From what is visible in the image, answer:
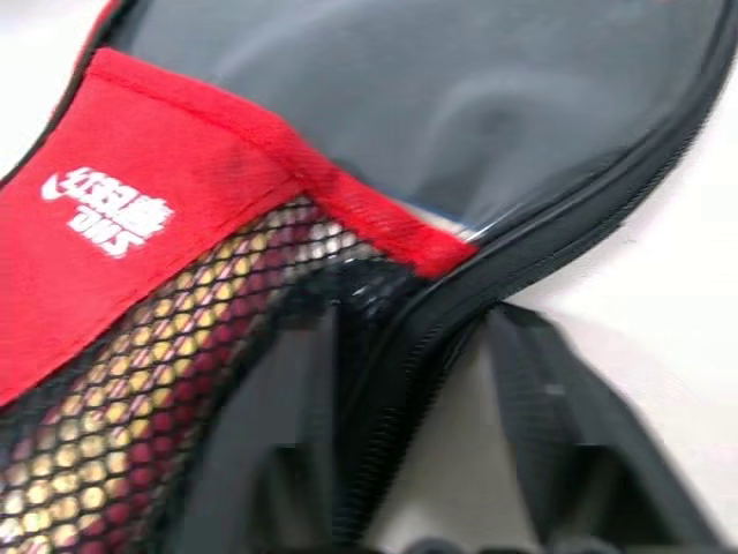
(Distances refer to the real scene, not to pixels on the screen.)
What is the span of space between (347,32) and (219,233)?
76mm

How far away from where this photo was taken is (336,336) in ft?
0.30

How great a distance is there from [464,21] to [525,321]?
8.4cm

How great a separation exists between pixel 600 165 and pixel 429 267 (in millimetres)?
42

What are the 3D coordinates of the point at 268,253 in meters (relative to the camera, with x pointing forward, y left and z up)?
(0.097, 0.019, 0.005)

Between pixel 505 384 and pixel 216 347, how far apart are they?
5.5 centimetres

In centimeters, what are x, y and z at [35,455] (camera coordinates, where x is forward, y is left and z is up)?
(9.2, 6.5, -3.7)

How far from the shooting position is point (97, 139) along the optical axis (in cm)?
12.0

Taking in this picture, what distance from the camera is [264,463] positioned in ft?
0.20

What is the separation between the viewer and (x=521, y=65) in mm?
108

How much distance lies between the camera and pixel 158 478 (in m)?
0.09

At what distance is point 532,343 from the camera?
7.7 cm

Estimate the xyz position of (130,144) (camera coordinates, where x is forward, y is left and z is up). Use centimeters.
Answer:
(11.6, 5.8, 3.3)

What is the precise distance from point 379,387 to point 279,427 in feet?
0.10

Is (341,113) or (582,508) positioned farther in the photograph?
(341,113)

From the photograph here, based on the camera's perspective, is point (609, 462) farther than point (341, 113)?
No

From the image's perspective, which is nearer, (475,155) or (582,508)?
(582,508)

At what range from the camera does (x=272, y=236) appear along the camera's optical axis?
3.87 inches

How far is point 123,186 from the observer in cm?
10.9

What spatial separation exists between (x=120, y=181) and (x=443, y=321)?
83 mm

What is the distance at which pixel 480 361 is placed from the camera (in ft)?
0.32
